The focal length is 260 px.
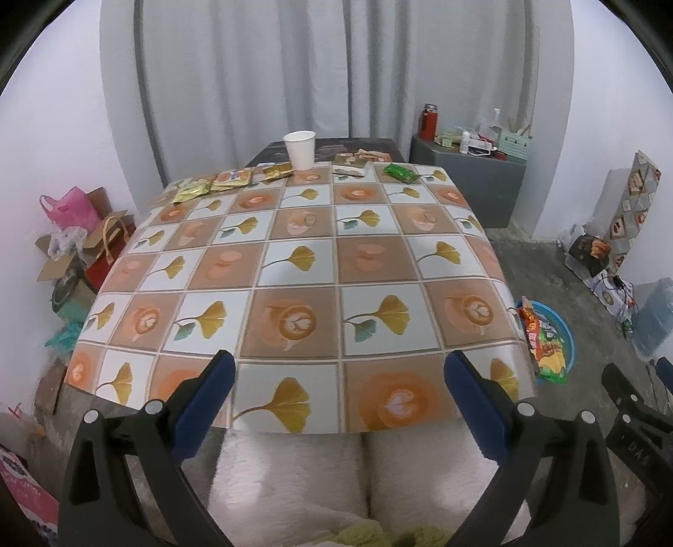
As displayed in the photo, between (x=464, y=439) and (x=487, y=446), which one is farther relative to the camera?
(x=464, y=439)

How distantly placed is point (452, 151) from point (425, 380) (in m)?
1.078

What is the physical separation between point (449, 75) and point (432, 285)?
4.185ft

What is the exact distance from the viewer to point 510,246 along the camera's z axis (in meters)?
1.099

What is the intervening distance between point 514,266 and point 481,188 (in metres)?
0.397

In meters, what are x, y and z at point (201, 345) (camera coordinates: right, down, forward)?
(-0.144, 0.067, 0.243)

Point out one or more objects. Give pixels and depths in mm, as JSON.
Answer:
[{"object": "pale flat packet", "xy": [351, 171], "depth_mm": 525}, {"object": "crumpled green foil wrapper", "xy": [401, 173], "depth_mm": 503}, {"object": "glossy checked ginkgo-leaf cloth", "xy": [295, 269], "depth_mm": 322}, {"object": "white paper cup", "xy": [300, 150], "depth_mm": 523}]

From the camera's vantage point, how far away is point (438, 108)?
40.35 inches

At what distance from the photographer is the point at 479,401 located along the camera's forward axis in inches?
2.83

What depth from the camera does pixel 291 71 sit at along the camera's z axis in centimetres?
87.3

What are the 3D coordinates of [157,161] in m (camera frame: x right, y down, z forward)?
(-0.974, -0.656, 1.044)

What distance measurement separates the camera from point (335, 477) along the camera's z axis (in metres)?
0.180

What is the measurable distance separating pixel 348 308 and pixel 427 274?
11.0 cm

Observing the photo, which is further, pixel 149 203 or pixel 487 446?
pixel 149 203

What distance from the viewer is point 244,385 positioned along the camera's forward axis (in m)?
0.213

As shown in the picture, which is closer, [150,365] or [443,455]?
[443,455]

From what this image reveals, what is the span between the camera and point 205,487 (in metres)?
0.158

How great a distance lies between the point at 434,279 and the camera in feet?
0.977
